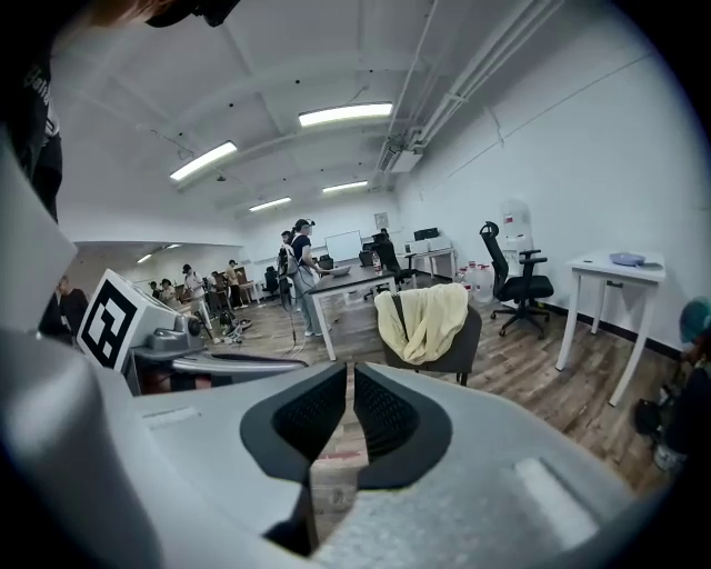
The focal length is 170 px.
> Between the spot at (474, 327) and the spot at (359, 159), what's closest to the camera? Reply in plain English.
The spot at (474, 327) is the nearer one.
> How much more depth does the spot at (244, 283) have than the spot at (444, 255)? Reply in plain English.
Depth difference is 1.72 m.
> Tell me how far into the scene the spot at (260, 240) sits, measured from the camera. Reply in plain English.
About 5.06 m from the camera.
> Let me know the depth of the spot at (239, 161). Reply in plain English.
It's about 2.53 m away.
> Need depth of the spot at (289, 185) from the camera. Reply in plain English.
4.25 m from the camera.
